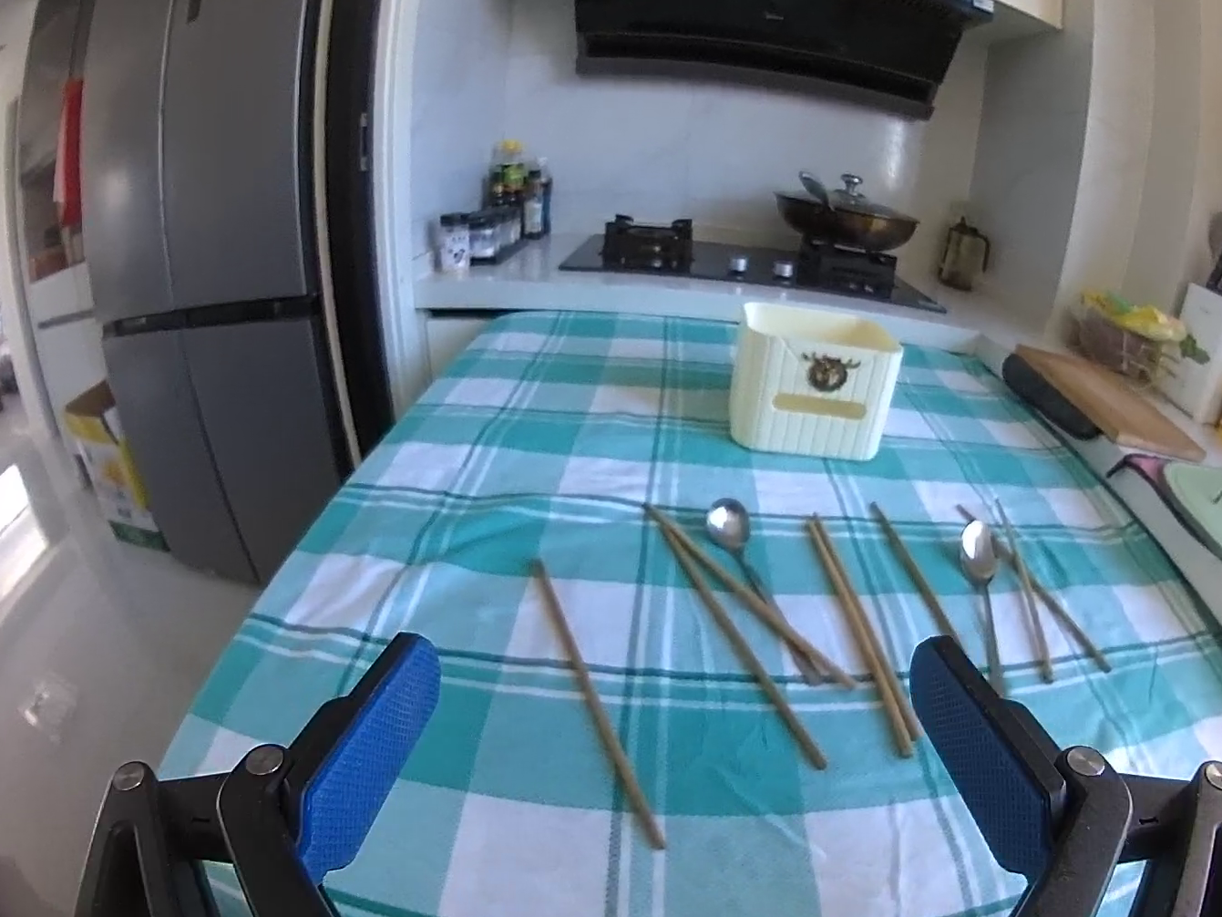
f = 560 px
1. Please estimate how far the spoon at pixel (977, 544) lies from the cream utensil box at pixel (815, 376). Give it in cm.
Straight line: 21.7 cm.
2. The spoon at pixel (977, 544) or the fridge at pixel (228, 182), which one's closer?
The spoon is in front.
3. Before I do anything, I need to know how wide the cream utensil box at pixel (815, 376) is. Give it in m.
I'd say 0.158 m.
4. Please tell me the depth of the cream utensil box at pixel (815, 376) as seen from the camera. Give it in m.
Somewhere near 0.517 m.
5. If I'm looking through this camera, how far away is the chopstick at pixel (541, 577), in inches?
The depth is 15.4 in.
